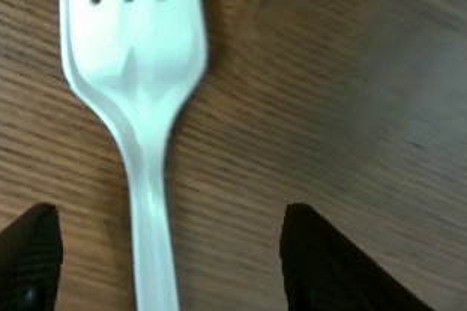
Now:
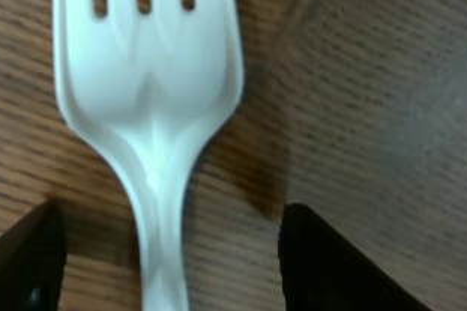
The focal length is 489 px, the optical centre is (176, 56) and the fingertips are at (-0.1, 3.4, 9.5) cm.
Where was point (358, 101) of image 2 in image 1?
[308, 74]
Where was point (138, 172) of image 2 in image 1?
[129, 132]
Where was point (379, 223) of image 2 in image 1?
[329, 176]
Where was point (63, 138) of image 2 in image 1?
[67, 105]
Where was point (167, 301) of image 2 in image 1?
[154, 246]
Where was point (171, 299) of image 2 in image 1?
[158, 245]
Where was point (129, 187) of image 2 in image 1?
[121, 145]
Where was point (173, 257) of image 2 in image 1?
[158, 207]
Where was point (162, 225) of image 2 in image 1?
[148, 178]
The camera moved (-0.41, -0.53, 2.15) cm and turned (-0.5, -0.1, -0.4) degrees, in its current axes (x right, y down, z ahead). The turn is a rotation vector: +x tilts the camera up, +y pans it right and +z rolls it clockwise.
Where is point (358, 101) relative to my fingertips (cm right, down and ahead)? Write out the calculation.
In image 1: (308, 74)
Lens distortion: small
Without the rotation = (308, 74) rotated by (0.5, 0.1, 0.4) degrees = (309, 71)
Disparity in x = 309 - 358 = -49 px
Pixels from centre = 309 - 176 = 133 px
Depth = (focal length * move right - pixels from centre * move ahead) / disparity = (489 * (-0.41) - 133 * 2.15) / (-49) = (-200.49 - 285.95) / (-49) = -486.44 / (-49) = 9.9 cm
Right of the camera = (x - centre x) * depth / focal length = (358 - 176) * 9.9 / 489 = 3.7 cm
Down from the camera = (y - centre y) * depth / focal length = (101 - 56) * 9.9 / 489 = 0.9 cm
From the fingertips = (right, down, depth) - fingertips = (3.7, 0.9, 9.9) - (-0.1, 3.4, 9.5) = (3.8, -2.5, 0.4) cm
Would the fingertips close on that exact spot? no
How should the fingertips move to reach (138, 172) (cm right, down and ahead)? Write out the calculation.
In image 1: (129, 132)
Lens distortion: small
Without the rotation = (129, 132) rotated by (0.5, 0.1, 0.4) degrees = (129, 127)
Disparity in y = 127 - 172 = -45 px
Pixels from centre = 127 - 56 = 71 px
Depth = (focal length * move down - pixels from centre * move ahead) / disparity = (489 * (-0.53) - 71 * 2.15) / (-45) = (-259.17 - 152.65) / (-45) = -411.82 / (-45) = 9.2 cm
Right of the camera = (x - centre x) * depth / focal length = (138 - 176) * 9.2 / 489 = -0.7 cm
Down from the camera = (y - centre y) * depth / focal length = (172 - 56) * 9.2 / 489 = 2.2 cm
From the fingertips = (right, down, depth) - fingertips = (-0.7, 2.2, 9.2) - (-0.1, 3.4, 9.5) = (-0.6, -1.2, -0.3) cm
Would the fingertips close on that exact spot? maybe
